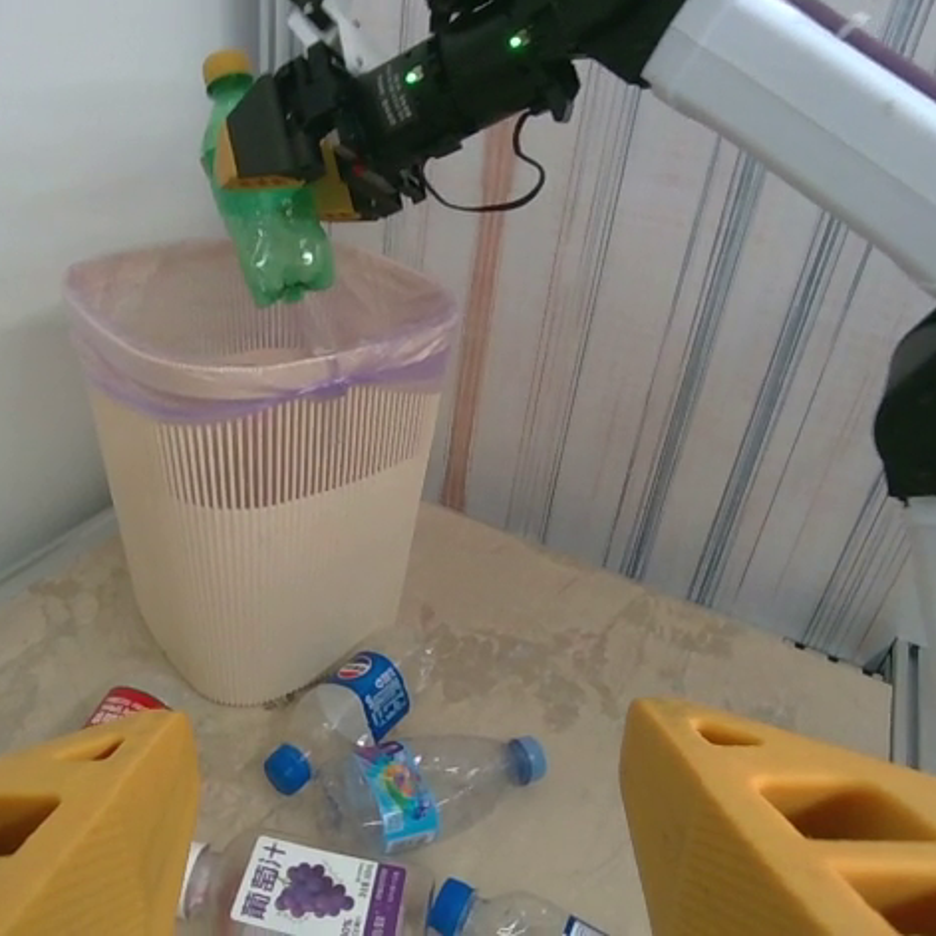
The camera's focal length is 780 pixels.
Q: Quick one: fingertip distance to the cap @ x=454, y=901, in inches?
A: 16.6 inches
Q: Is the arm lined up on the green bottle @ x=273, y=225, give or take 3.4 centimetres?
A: no
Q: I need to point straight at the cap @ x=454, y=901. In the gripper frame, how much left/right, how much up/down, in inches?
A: 1.2 inches to the right; 14.1 inches down
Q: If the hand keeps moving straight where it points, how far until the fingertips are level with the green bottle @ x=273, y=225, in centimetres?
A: 41.1 centimetres
